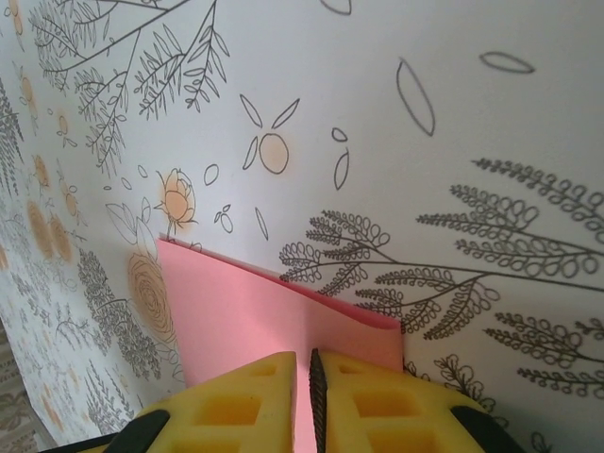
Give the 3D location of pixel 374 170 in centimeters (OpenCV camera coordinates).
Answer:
(1.3, -1.0, 6.8)

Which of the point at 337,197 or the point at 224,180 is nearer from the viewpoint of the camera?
the point at 337,197

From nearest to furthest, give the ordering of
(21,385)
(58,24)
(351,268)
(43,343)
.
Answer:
(351,268)
(58,24)
(43,343)
(21,385)

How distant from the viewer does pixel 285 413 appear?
0.203 ft

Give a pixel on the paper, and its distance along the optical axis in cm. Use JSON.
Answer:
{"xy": [236, 311], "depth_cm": 11.2}

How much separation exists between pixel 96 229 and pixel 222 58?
123 millimetres

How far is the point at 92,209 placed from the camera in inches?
6.63

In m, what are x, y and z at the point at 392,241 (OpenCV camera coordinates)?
(0.017, 0.003, 0.070)

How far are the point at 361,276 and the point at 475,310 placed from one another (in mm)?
23

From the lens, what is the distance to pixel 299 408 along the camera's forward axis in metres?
0.105

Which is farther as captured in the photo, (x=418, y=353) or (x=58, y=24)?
(x=58, y=24)

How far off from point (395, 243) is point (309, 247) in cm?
2.2

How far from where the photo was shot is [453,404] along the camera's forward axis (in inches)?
2.49

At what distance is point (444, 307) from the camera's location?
6.7 centimetres

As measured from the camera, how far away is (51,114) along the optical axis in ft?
0.559

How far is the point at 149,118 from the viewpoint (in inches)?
4.51

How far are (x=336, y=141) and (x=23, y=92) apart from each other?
0.651 ft

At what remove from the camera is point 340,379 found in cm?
7.2
